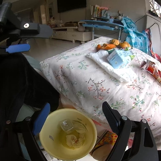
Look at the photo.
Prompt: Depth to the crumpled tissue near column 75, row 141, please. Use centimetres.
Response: approximately 35 cm

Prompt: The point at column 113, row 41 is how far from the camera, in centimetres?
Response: approximately 38 cm

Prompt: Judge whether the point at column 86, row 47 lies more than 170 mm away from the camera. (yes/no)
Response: yes

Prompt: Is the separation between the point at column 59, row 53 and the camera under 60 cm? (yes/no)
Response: no

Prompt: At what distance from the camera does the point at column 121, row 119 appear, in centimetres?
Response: approximately 7 cm

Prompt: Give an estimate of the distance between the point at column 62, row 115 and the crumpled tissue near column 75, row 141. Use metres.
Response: approximately 0.23 m

